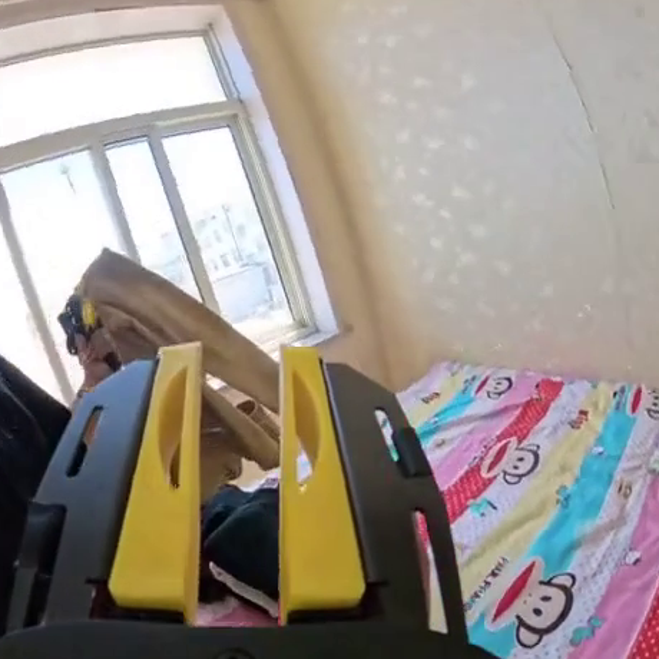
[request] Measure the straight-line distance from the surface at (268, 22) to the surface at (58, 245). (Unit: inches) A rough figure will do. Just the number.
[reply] 66
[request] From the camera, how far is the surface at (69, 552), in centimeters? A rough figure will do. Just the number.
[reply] 5
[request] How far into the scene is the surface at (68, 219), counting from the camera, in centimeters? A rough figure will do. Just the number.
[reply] 152
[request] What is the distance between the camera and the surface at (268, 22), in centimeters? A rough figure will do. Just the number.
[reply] 191
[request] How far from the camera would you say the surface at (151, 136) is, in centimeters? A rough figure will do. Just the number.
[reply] 174
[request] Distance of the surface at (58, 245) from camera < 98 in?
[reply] yes
